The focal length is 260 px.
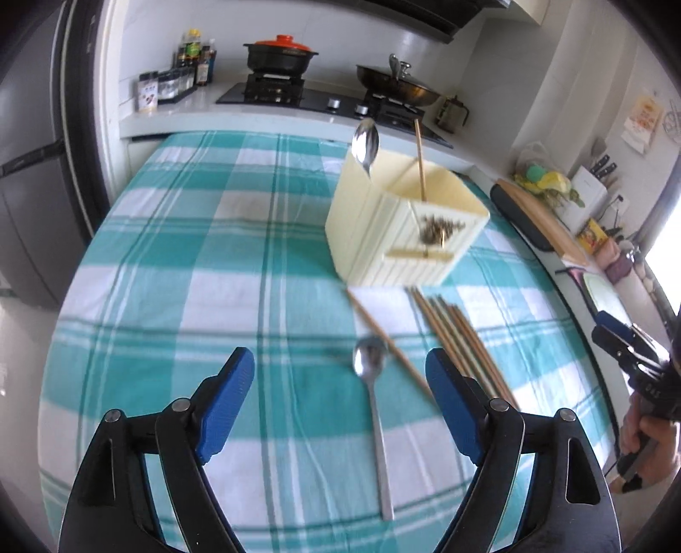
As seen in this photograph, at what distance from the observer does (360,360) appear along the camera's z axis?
23.1 cm

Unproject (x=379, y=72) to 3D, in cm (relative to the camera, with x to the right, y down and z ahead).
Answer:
(12.9, -65.4, 62.6)

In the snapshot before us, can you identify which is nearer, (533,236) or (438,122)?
(533,236)

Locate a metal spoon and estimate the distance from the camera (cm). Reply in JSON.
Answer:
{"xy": [366, 145], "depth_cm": 27.8}

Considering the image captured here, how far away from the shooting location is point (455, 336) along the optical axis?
0.29 meters

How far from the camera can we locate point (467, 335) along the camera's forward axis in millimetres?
300

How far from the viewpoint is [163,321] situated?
213mm

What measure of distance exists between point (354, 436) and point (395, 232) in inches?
7.54

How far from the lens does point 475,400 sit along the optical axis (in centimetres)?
7.4

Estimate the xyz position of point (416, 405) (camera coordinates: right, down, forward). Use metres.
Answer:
(0.076, 0.121, 0.228)

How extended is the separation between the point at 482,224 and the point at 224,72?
112.9cm

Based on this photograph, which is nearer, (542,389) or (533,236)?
(542,389)

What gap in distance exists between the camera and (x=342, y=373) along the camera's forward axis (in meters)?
0.23

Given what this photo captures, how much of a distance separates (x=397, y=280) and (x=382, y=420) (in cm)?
16.3

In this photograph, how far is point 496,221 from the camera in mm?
589

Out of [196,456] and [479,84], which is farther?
[479,84]

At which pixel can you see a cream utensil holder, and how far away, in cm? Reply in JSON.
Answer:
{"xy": [404, 230], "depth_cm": 24.7}

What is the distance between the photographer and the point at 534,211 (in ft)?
1.78

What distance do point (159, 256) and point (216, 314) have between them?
11.4 centimetres
